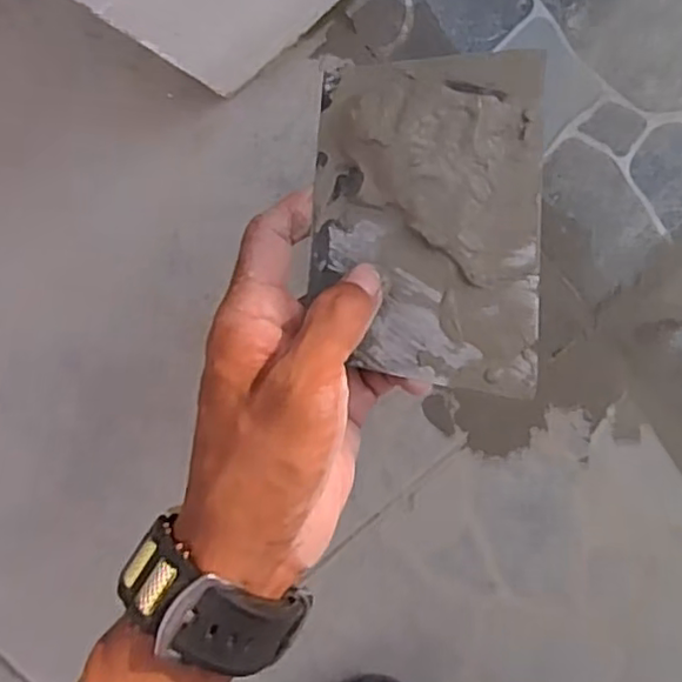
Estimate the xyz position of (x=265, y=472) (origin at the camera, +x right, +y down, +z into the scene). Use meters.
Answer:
(-0.023, 0.041, 0.253)

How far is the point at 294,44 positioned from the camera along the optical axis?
15.32 inches

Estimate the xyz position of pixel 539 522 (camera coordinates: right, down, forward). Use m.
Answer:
(0.126, 0.109, 0.451)

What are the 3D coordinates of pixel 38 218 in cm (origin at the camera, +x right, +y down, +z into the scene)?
(-17.0, -7.5, 42.3)

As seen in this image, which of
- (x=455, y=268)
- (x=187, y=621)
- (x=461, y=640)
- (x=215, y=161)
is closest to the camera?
(x=187, y=621)

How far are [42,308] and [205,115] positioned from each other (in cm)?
14.4

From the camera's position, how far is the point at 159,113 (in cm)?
40.5

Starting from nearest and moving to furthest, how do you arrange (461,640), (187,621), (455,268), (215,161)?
(187,621), (455,268), (215,161), (461,640)

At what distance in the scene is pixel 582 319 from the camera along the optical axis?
0.42 metres

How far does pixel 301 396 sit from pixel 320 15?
24.6cm

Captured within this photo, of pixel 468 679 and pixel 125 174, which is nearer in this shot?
pixel 125 174

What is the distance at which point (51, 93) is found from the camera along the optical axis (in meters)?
0.41

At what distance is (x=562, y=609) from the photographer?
45.9cm

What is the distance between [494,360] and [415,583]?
23.0cm

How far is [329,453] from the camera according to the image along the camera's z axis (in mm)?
255

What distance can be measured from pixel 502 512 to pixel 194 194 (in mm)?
269

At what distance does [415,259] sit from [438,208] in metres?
0.02

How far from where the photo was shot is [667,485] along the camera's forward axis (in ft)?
1.45

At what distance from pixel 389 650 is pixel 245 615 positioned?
0.24 m

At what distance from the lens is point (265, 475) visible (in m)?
0.25

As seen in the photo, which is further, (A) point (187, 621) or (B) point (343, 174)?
(B) point (343, 174)

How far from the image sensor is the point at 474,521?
45.5cm

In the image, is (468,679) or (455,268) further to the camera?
(468,679)
